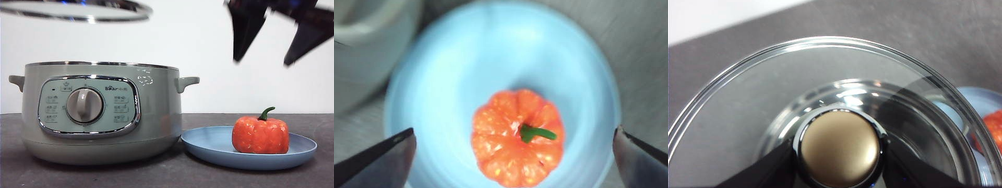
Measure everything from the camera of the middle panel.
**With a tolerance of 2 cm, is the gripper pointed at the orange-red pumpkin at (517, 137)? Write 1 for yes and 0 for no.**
0

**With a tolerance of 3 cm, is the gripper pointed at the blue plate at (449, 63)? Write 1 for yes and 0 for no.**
0

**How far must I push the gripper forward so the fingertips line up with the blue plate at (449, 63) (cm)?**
14.8 cm from the fingertips.

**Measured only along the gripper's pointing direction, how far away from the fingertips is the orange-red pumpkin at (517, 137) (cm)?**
I'd say 6.5 cm.

